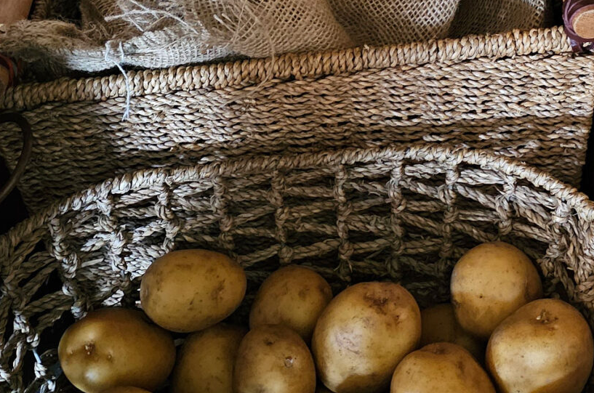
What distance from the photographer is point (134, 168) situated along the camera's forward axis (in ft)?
2.44

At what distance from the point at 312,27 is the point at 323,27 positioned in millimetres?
14

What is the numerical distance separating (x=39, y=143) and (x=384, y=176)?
0.36 m

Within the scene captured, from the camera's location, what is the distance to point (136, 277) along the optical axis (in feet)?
2.53

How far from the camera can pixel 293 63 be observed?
2.25ft

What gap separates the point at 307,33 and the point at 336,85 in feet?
0.20

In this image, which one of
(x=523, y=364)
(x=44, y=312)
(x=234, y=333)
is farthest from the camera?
(x=44, y=312)

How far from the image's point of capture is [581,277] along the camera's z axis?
0.66 meters

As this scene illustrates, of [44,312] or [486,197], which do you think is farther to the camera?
[44,312]

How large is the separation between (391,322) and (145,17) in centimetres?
38

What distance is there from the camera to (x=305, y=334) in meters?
0.69

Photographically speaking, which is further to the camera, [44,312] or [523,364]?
[44,312]

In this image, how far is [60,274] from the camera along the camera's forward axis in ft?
2.40

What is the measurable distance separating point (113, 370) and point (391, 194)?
32cm

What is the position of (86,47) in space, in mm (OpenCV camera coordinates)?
(-201, -143, 663)

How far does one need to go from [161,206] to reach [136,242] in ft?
0.21

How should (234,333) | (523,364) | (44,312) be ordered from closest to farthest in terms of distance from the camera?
(523,364)
(234,333)
(44,312)

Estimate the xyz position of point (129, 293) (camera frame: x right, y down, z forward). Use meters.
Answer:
(-0.18, 0.11, 0.76)

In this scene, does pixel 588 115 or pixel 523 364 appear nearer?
pixel 523 364

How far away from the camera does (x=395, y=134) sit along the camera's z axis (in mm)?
742

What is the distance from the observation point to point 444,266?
2.50ft

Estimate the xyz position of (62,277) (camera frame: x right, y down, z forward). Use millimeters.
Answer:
(-246, 86, 728)

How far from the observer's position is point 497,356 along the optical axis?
2.01 ft
